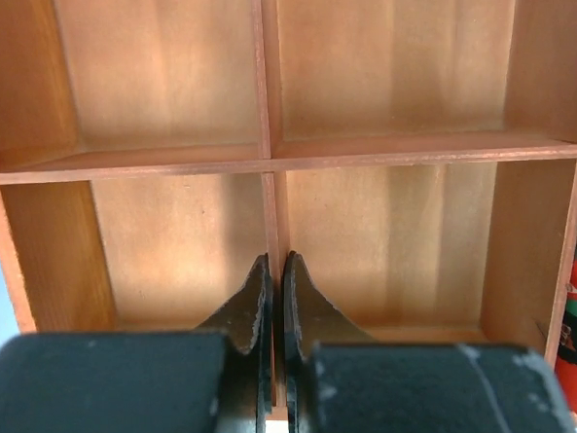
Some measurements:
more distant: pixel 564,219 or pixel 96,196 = pixel 96,196
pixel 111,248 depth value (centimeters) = 16.4
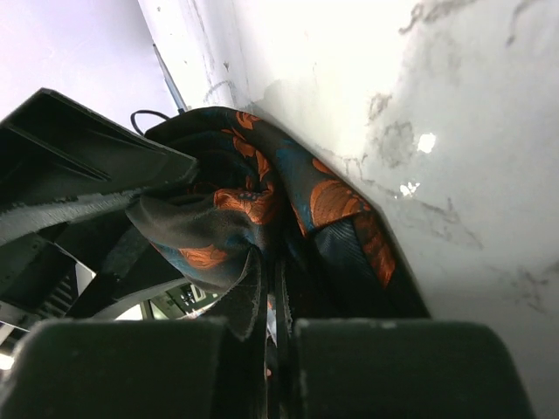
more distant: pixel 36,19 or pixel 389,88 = pixel 36,19
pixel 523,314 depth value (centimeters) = 4.6
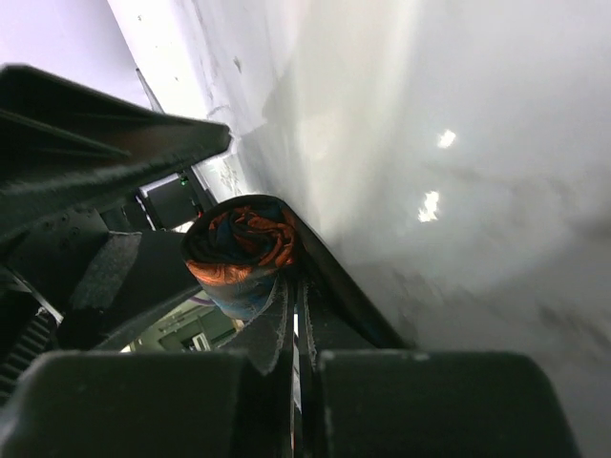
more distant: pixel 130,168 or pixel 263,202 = pixel 263,202
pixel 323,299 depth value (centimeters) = 11.9
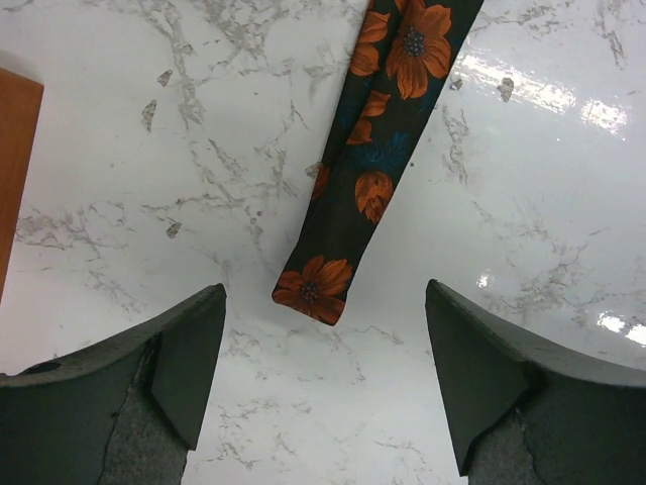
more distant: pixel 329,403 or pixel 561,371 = pixel 329,403
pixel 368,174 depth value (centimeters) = 18.9
